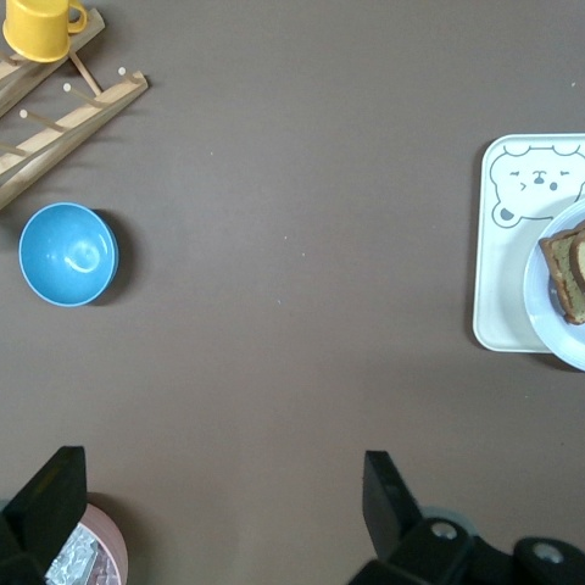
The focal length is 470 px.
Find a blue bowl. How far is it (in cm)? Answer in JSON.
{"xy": [68, 254], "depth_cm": 65.0}
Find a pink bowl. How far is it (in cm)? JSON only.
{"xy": [100, 549], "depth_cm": 64.1}
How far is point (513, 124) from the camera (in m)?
0.57
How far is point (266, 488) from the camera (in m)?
0.66
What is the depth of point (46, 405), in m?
0.69
